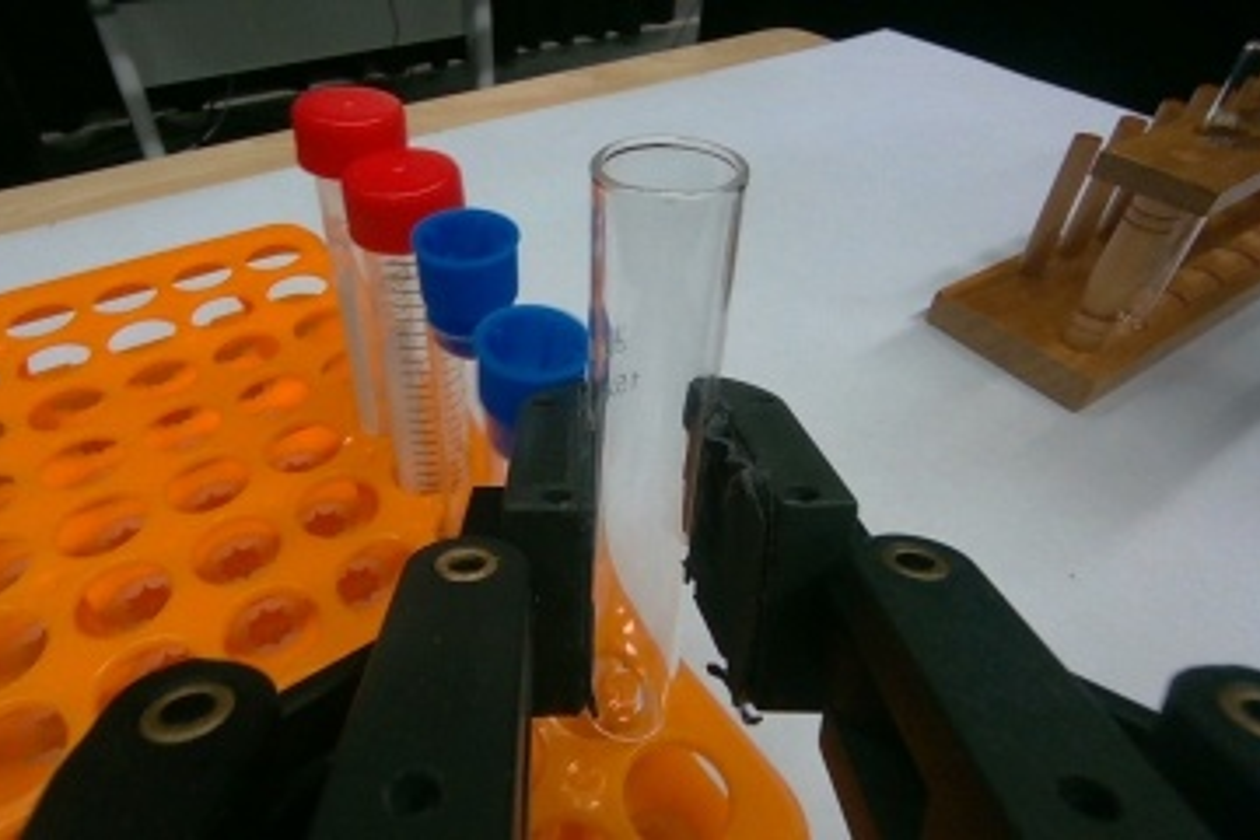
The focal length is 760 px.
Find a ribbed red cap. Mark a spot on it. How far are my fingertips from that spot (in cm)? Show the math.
Where the fingertips would meet: at (638, 472), depth ≈ 11.4 cm
Ribbed red cap: at (348, 127), depth ≈ 13.7 cm
Ahead = object depth - fingertip depth = 13.7 - 11.4 = 2.3 cm
Right of the fingertips ≈ -5.0 cm
Down from the fingertips ≈ -6.0 cm
Total distance = sqrt(ahead^2 + right^2 + down^2) = sqrt(2.3^2 + (-5.0)^2 + (-6.0)^2) = 8.1 cm
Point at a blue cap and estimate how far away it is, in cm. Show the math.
Location: (463, 236)
Edge pixels: (467, 208), (467, 355)
Size in the image = 355 - 208 = 147 px
True size ≈ 2.3 cm
Distance from the camera = focal length * true size / size in the image = 760 * 2.3 / 147 = 11.9 cm
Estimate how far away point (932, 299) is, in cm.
30.5
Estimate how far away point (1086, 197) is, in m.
0.308
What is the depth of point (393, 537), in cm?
16.4
